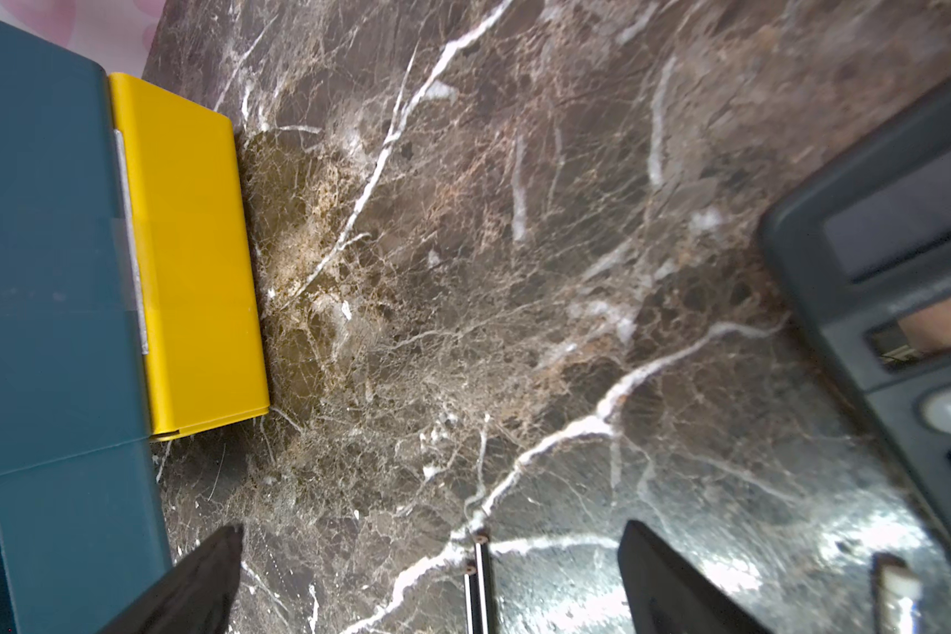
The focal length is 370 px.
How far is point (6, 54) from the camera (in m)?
0.183
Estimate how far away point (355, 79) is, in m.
0.215
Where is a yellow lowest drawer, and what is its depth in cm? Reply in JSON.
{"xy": [202, 351], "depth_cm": 23.0}
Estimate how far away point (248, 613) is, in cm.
31.6
